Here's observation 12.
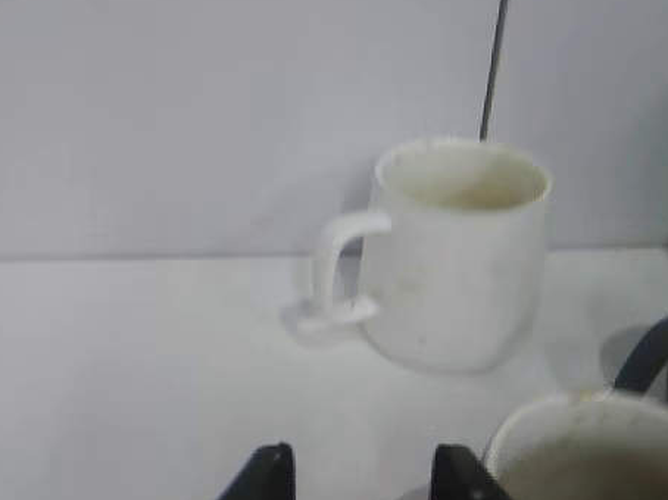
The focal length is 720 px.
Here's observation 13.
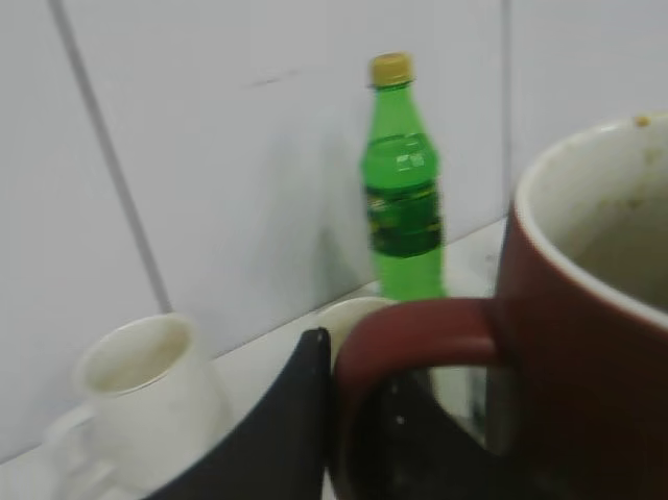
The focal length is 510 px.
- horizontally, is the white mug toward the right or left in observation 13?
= left
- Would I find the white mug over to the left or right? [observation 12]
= right
